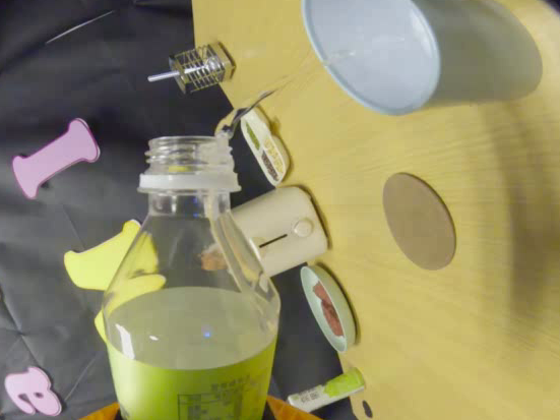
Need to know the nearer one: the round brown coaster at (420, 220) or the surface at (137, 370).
The surface at (137, 370).

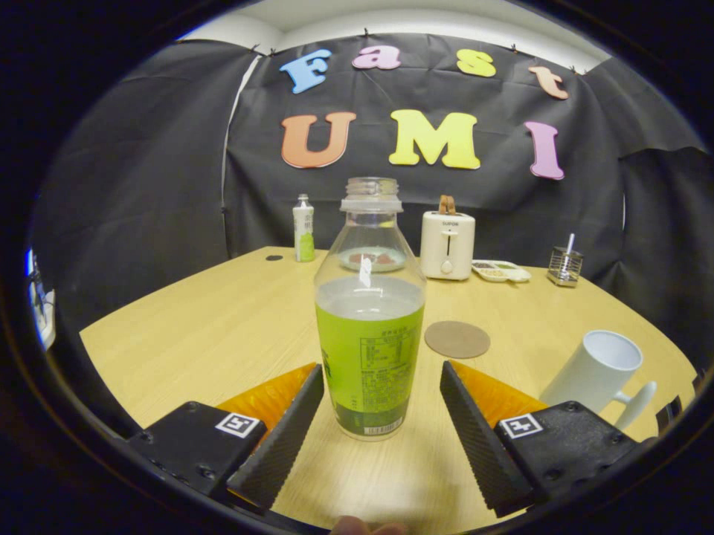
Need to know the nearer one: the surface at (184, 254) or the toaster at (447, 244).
The toaster at (447, 244).

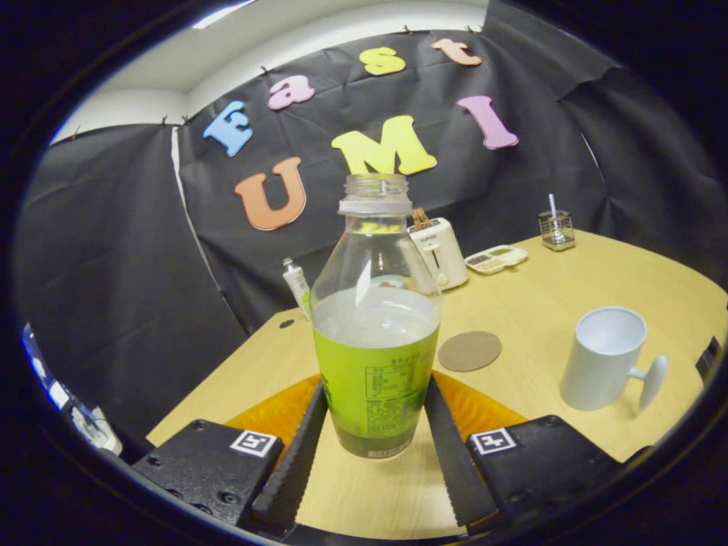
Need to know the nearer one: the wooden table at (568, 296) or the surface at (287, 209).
The wooden table at (568, 296).

